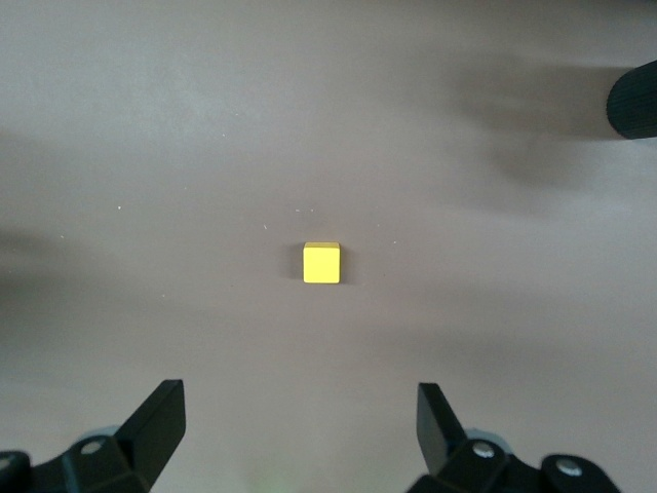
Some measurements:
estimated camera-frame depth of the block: 21.5 in
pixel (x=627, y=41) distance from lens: 21.1 in
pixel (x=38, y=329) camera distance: 24.8 in
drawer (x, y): Drawer not found
